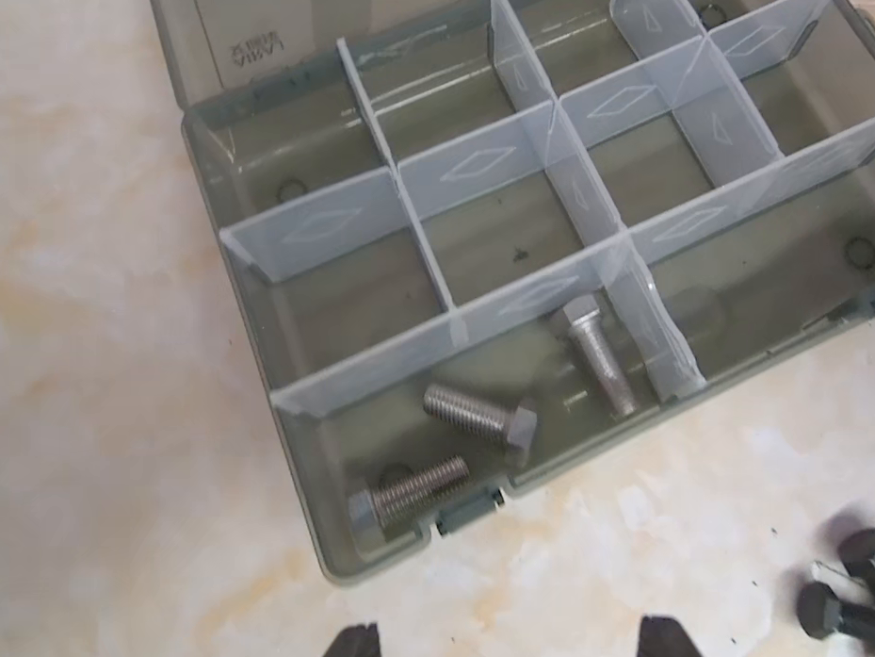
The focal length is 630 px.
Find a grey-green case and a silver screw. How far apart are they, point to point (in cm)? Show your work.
Grey-green case: pixel (532, 74), depth ≈ 27.1 cm
Silver screw: pixel (501, 424), depth ≈ 26.3 cm
Difference across the image ≈ 13.9 cm
Depth difference = 27.1 − 26.3 = 0.8 cm
Total distance = √(difference across the image² + depth difference²) = √(13.9² + 0.8²) = 13.9 cm
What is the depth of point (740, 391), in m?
0.286
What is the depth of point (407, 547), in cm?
22.4
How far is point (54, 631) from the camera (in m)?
0.258
